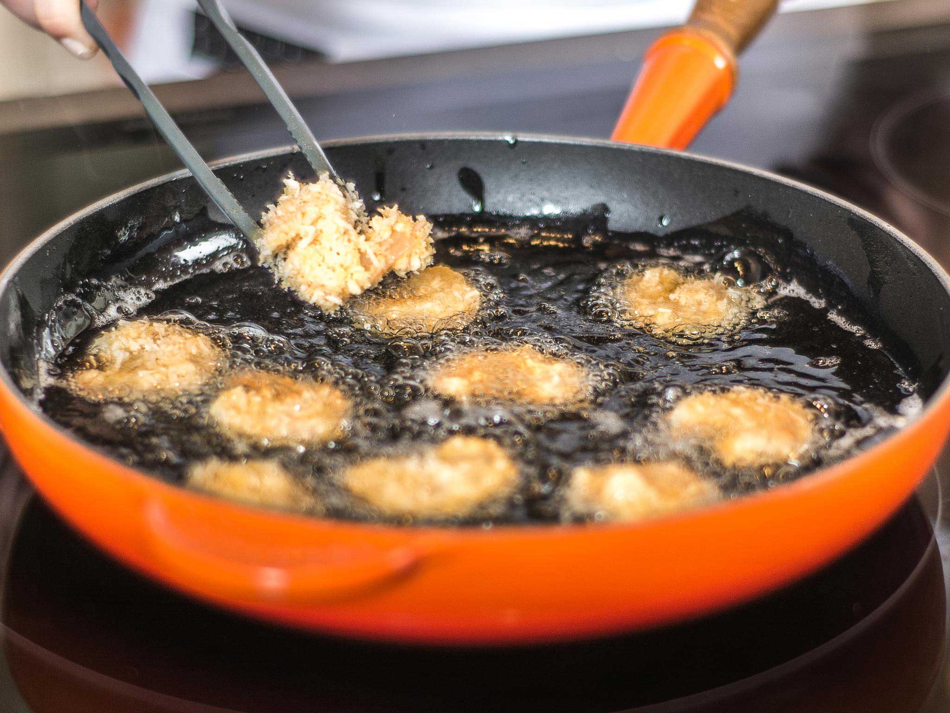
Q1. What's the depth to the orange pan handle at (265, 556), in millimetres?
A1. 304 mm.

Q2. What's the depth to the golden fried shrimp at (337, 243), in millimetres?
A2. 467 mm.

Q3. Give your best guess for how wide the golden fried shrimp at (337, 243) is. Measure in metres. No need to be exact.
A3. 0.04 m.

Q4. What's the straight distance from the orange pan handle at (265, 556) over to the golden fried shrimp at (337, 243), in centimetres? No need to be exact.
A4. 18 cm.

